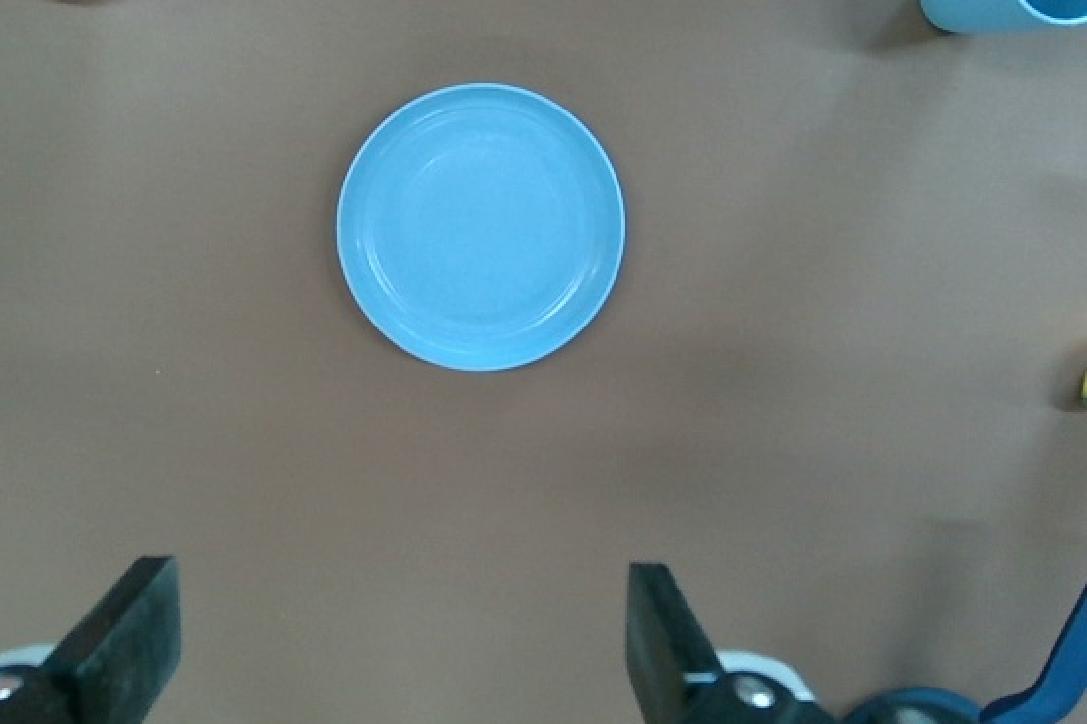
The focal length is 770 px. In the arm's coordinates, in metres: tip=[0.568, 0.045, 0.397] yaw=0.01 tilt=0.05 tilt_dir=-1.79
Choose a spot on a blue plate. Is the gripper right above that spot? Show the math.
Blue plate: at (480, 212)
Going straight down, the gripper lands at: (447, 295)
Gap right in the image ≈ 0.025 m
Gap up in the image ≈ 0.059 m
Image right, in the arm's axes = (cos(yaw), sin(yaw)) = (cos(0.01), sin(0.01)) = (1.000, 0.010)
Image up, in the arm's axes = (-sin(yaw), cos(yaw)) = (-0.010, 1.000)
Move = gap right · image right + gap up · image up = 0.025 · (1.000, 0.010) + 0.059 · (-0.010, 1.000) = (0.024, 0.059) m
New position = tip + move = (0.568, 0.045) + (0.024, 0.059) = (0.592, 0.104) m
Distance to move = √(0.024² + 0.059²) = 0.064 m
Lined up (within 0.02 m)? 0.064 ≥ 0.02, so no
